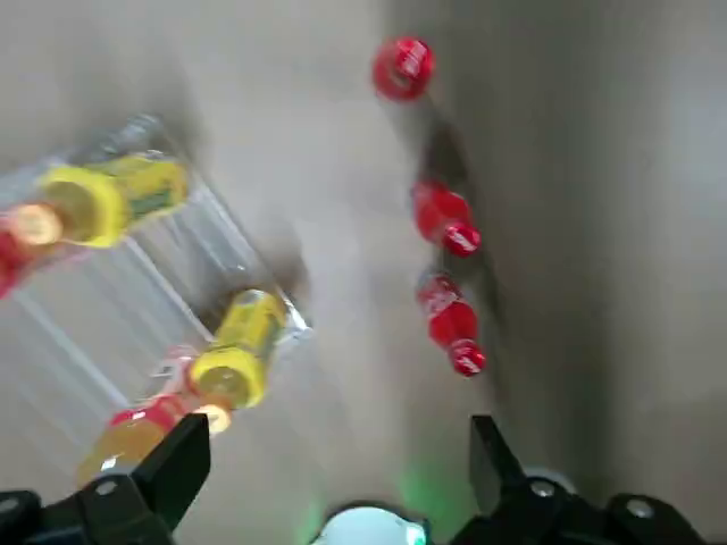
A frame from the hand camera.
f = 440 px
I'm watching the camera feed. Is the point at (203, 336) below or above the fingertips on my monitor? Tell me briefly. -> In the picture, the point at (203, 336) is above the fingertips.
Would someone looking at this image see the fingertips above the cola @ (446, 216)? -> No.
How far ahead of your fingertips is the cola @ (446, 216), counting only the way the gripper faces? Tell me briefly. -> 22.4 centimeters forward.
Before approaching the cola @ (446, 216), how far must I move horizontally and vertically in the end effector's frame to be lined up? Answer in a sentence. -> You'd move 7.2 centimeters right and 7.5 centimeters up.
